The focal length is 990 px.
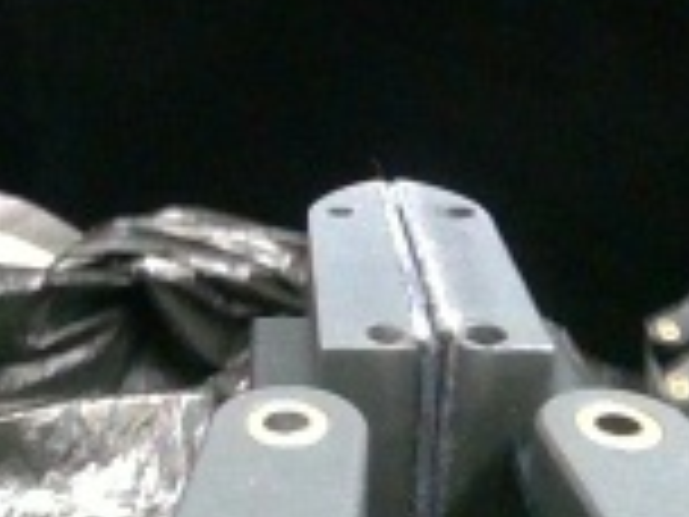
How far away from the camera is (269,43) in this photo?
58.54 inches

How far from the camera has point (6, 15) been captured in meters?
1.65

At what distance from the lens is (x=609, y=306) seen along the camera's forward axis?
142.1 centimetres

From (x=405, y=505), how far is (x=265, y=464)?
22mm

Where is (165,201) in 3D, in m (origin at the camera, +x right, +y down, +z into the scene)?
(-0.308, -0.098, 1.672)

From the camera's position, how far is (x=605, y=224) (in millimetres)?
1386

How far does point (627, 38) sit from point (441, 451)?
50.96 inches

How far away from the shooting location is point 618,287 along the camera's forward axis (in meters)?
1.41

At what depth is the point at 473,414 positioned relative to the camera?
3.30 inches

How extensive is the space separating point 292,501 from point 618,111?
52.45 inches

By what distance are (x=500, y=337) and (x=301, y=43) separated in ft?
4.67

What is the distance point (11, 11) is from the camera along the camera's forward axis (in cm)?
164.0

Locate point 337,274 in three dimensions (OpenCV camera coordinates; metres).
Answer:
(-0.001, 0.001, 0.095)

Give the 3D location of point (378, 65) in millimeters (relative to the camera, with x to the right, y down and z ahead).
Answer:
(48, -284, 1436)

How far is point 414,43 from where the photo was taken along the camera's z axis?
1.40 metres

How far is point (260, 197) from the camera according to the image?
1593 millimetres
